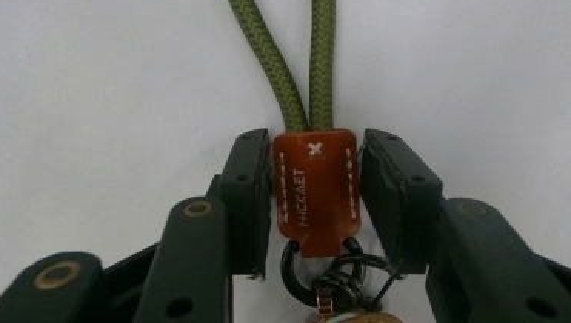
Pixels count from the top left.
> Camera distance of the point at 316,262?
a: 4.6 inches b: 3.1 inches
a: 4.6 inches
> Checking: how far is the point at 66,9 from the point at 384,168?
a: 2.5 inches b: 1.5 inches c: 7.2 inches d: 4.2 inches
d: 4.2 inches
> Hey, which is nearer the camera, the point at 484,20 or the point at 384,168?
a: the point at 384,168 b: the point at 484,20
a: the point at 384,168
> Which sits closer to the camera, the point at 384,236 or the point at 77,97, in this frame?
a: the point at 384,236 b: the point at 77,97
a: the point at 384,236
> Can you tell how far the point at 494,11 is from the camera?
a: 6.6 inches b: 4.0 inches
b: 4.0 inches
